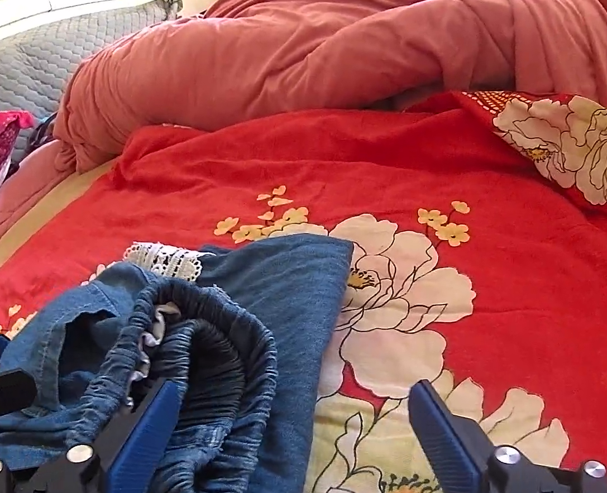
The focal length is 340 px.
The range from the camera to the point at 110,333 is 14 cm.
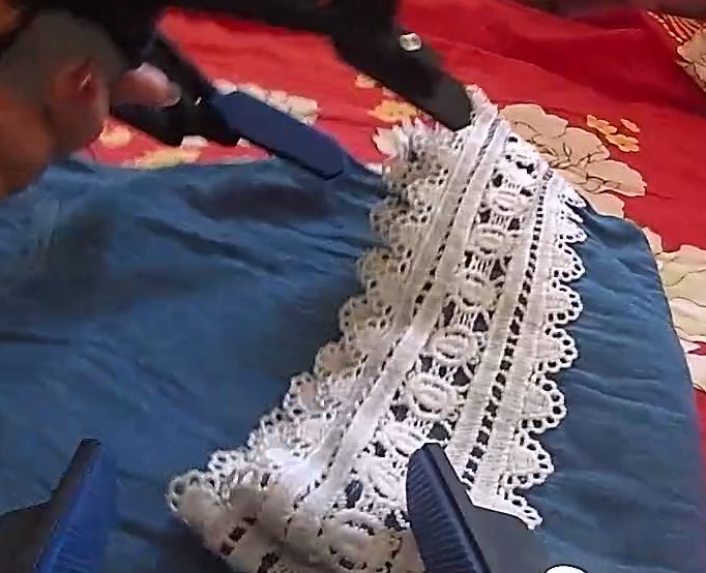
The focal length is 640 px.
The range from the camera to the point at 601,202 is 35 cm.
